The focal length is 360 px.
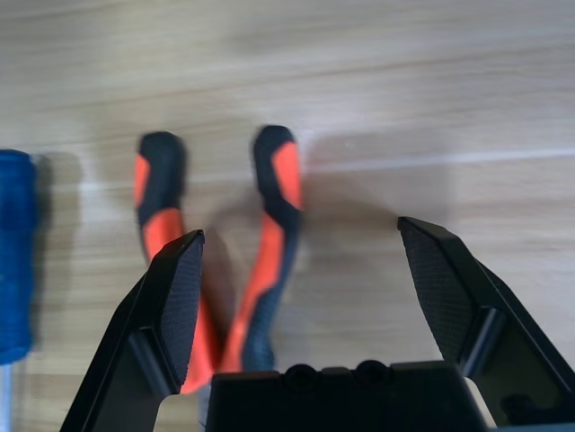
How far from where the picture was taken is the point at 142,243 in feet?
0.463

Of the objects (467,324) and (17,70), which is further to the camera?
(17,70)

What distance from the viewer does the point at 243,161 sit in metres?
0.139

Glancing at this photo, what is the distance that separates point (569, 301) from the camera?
123 millimetres

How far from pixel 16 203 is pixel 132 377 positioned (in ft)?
0.379

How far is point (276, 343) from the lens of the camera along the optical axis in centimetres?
14.4

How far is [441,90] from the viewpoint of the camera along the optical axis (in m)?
0.125

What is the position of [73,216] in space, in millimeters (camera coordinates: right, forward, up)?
(-91, 152, 0)

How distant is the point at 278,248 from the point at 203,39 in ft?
0.282

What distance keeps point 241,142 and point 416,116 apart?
0.216ft

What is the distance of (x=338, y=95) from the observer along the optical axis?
0.429 ft

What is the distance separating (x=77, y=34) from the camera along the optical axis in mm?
144

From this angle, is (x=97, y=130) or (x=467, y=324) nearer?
(x=467, y=324)

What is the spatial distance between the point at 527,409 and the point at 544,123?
0.309 ft

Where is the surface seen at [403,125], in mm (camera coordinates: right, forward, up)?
(44, 128, 33)

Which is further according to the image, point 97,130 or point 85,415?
point 97,130

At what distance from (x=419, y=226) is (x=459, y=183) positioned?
2.8 cm

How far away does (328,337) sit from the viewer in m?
0.139

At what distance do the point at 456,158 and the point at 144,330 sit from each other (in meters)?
0.113

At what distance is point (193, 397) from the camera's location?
0.155m

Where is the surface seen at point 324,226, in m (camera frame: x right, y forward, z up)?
(0.016, 0.136, -0.004)
